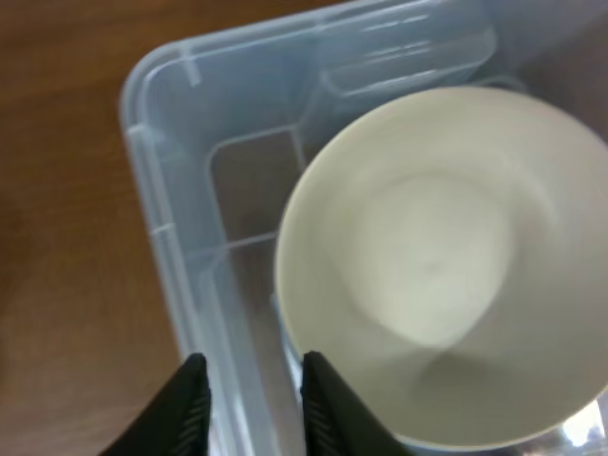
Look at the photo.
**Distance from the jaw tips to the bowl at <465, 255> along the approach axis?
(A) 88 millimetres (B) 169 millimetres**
B

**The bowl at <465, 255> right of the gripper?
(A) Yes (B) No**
A

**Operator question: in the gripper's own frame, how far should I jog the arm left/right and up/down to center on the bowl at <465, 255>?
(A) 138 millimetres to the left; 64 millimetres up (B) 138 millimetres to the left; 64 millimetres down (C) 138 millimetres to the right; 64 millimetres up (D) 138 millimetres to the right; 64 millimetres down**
D

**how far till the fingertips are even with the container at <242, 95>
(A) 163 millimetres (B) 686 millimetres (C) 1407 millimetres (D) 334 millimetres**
A

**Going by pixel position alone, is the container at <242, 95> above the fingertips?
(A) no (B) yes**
B

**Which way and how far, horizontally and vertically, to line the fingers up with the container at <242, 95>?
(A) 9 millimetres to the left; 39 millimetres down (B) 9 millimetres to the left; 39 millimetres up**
B

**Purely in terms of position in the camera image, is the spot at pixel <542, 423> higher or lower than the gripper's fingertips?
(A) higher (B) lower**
B

